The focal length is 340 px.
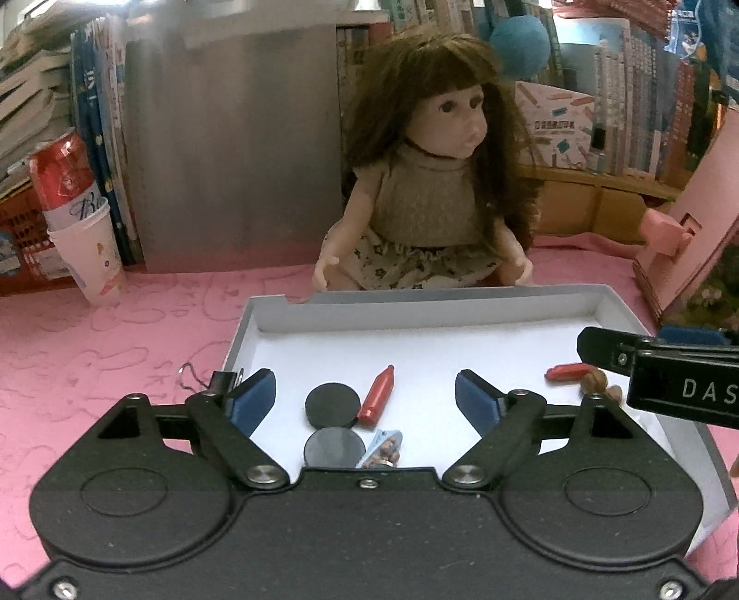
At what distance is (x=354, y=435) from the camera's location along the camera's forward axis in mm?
176

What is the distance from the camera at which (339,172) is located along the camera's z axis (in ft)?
1.066

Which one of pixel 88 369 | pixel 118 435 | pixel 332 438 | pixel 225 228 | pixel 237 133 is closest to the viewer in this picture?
pixel 118 435

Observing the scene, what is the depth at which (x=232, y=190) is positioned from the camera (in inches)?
12.76

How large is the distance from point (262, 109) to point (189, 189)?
0.112 metres

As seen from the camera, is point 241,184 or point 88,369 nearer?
point 88,369

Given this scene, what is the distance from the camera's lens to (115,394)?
20.1 centimetres

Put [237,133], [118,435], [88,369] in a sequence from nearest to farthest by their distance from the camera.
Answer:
[118,435], [88,369], [237,133]

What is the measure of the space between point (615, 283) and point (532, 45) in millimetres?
280

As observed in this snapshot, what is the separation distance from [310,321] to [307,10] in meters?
0.293

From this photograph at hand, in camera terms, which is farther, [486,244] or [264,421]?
[486,244]

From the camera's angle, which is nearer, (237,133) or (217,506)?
(217,506)

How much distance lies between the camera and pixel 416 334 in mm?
257

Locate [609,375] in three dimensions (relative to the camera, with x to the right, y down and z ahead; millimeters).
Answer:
(189, 66, 215)

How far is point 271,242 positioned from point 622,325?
1.134 feet

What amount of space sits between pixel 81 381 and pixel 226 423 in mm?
243

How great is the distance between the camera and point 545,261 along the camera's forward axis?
352mm

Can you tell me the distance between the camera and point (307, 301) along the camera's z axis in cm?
24.8

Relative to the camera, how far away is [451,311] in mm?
255

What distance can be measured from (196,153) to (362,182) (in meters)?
0.179

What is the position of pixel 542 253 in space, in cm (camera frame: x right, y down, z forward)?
(20.3, -4.4, 36.5)

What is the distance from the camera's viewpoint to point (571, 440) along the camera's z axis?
66 millimetres

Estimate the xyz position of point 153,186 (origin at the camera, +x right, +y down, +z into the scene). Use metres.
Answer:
(-0.229, -0.111, 0.304)
